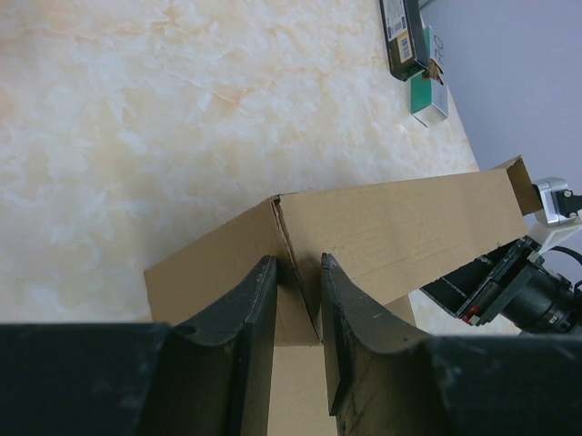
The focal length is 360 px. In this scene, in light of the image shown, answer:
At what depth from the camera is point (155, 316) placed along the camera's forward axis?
266mm

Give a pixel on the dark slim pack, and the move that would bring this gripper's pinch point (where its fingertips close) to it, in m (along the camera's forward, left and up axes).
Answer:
(402, 37), offset (0.432, -0.175, 0.318)

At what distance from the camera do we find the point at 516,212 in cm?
29.6

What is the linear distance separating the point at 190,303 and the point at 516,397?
209 millimetres

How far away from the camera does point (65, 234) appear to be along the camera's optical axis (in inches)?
9.81

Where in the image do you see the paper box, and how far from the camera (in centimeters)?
(391,228), 18.6 centimeters

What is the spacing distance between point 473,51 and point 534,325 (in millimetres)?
620

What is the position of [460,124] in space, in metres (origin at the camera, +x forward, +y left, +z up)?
(0.711, -0.332, 0.189)

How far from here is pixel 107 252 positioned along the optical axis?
0.864 ft

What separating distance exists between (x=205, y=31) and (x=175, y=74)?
0.071 meters

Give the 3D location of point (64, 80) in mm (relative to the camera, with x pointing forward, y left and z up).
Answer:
(274, 181, 108)

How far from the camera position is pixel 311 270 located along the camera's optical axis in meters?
0.145

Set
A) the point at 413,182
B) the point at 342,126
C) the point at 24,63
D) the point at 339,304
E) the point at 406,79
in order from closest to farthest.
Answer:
the point at 339,304
the point at 413,182
the point at 24,63
the point at 342,126
the point at 406,79

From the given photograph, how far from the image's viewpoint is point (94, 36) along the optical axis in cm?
29.7

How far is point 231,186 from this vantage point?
344 mm

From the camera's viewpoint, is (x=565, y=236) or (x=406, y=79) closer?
(x=565, y=236)

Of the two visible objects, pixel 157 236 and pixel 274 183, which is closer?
pixel 157 236

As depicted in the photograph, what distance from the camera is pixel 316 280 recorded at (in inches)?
5.71

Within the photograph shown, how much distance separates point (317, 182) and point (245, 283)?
31.9 centimetres
